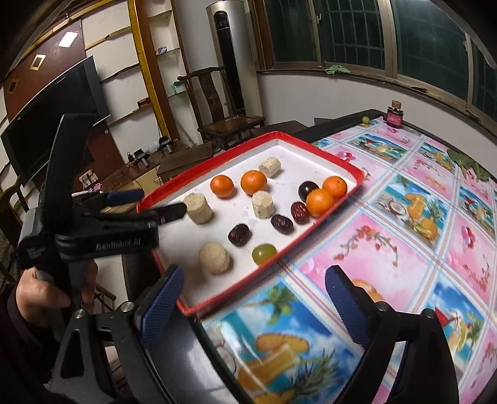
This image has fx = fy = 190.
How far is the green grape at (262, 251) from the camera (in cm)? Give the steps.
Physical size ≈ 2.6 cm
Edges: (252, 259), (273, 245)
Apparent size = √((273 − 252)² + (259 − 245)²) = 25 px
Depth = focal length × physical size / apparent size = 190 × 2.6 / 25 = 19.8 cm
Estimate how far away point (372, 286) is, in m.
0.163
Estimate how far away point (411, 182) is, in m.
0.264
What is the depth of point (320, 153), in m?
0.306
